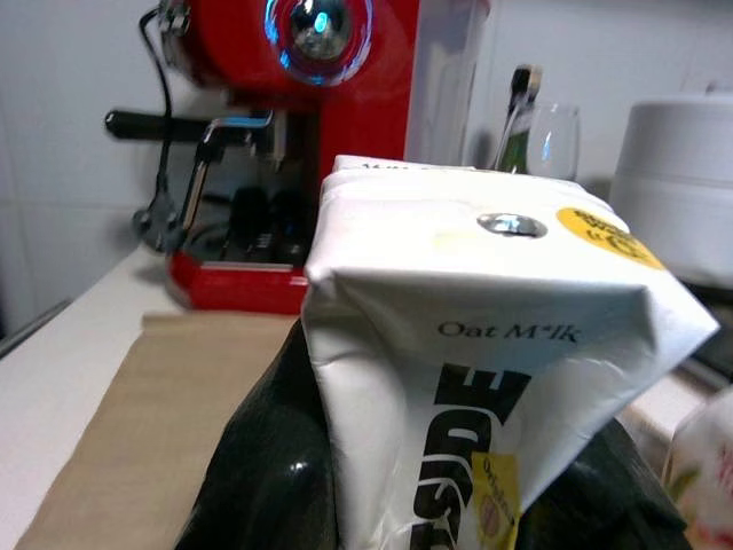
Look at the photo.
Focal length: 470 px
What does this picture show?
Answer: A dark gripper is at a white carton on a kitchen counter, with a red espresso machine, a bottle and a glass behind it.
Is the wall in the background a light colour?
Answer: Yes, the wall in the background is pale.
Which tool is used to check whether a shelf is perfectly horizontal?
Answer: A spirit level
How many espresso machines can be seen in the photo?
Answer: Just one
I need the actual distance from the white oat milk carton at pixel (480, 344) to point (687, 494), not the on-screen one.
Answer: 166 millimetres.
